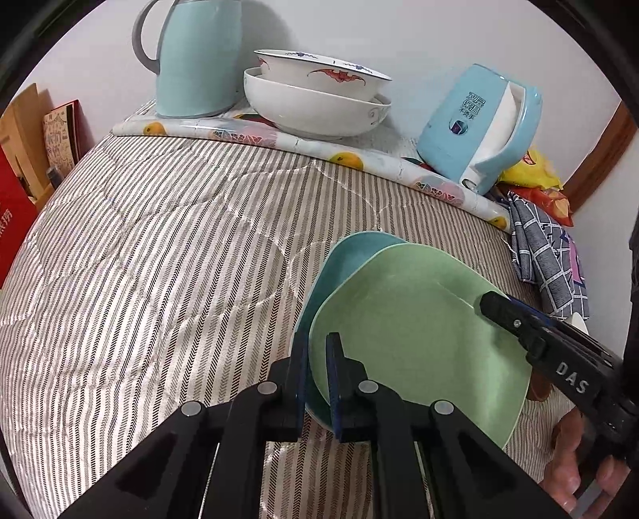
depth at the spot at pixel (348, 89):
201 mm
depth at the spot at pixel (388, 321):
147 mm
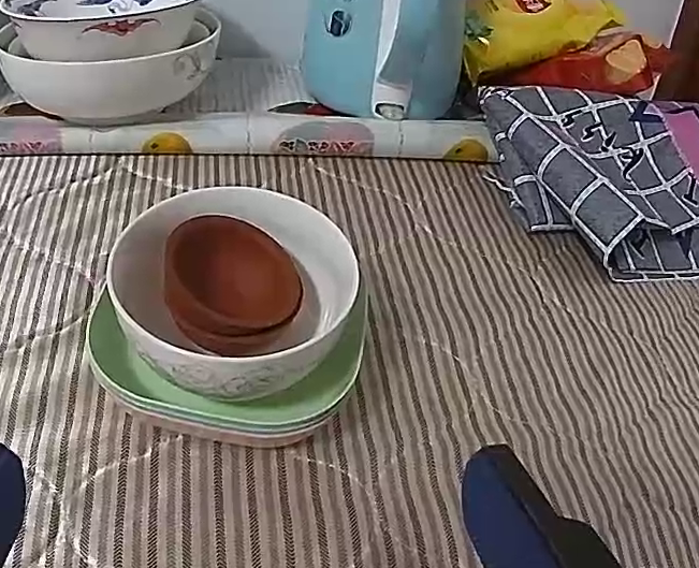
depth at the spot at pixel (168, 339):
305 mm
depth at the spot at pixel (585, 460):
354 mm
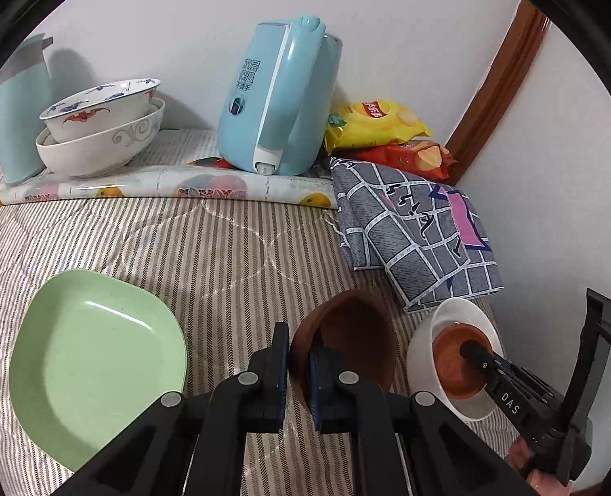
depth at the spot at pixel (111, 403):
105 mm
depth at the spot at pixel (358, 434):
49 mm
